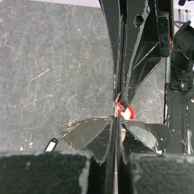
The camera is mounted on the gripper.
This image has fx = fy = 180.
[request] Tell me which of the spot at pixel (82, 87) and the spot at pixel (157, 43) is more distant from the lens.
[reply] The spot at pixel (82, 87)
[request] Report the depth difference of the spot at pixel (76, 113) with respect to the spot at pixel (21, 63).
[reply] -4.3 inches
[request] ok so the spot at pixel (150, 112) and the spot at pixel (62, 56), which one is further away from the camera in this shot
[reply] The spot at pixel (62, 56)
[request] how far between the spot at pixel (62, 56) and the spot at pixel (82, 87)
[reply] 5.9 inches
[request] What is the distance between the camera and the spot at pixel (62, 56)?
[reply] 23.9 inches
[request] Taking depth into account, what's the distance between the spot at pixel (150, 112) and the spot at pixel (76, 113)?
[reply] 8.1 inches
